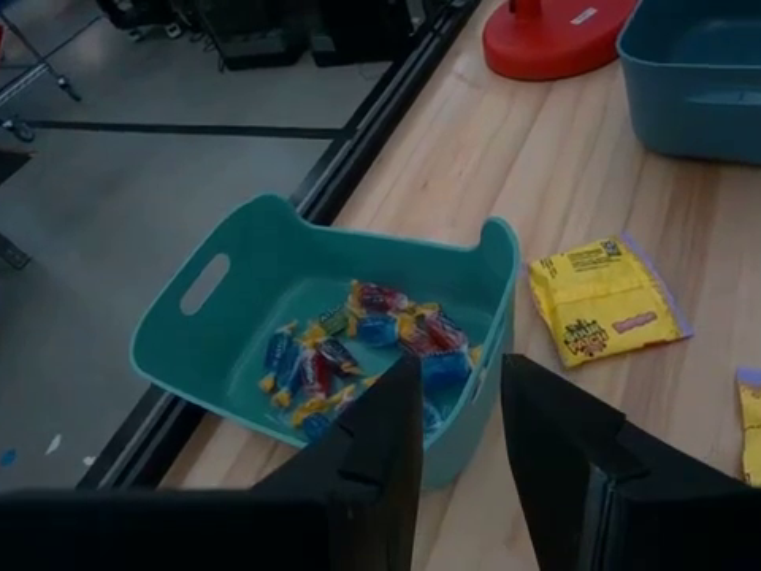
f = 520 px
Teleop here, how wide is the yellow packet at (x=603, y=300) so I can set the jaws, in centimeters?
It measures about 7.1 centimeters.
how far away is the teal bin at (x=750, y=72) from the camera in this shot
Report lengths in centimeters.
28.1 centimeters.
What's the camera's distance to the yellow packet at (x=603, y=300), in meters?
Somewhere near 0.298 meters.
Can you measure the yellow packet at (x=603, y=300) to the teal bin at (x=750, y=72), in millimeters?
It's about 149 millimeters.
